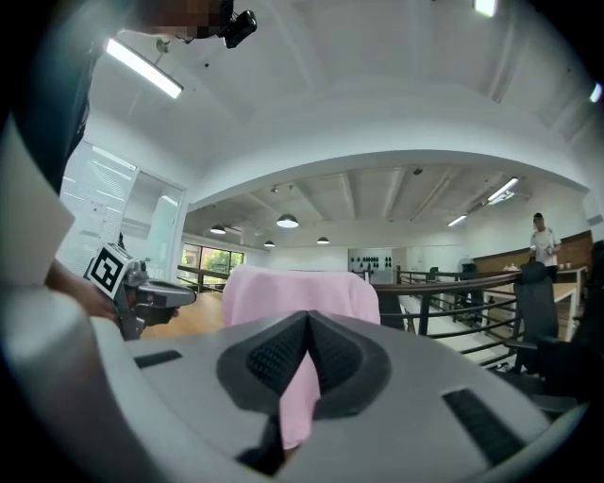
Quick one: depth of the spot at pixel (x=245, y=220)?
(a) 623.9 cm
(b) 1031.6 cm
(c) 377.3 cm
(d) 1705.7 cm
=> (a)
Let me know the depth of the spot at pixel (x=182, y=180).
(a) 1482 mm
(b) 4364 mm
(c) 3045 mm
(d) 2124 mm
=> (d)
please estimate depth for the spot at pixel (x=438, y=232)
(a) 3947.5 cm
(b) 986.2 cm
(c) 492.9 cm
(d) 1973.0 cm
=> (c)
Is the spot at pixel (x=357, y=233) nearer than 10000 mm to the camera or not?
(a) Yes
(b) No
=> (a)
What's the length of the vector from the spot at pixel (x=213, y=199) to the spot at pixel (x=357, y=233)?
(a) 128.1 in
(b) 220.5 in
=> (b)
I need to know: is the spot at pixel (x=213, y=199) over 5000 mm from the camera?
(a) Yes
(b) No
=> (b)
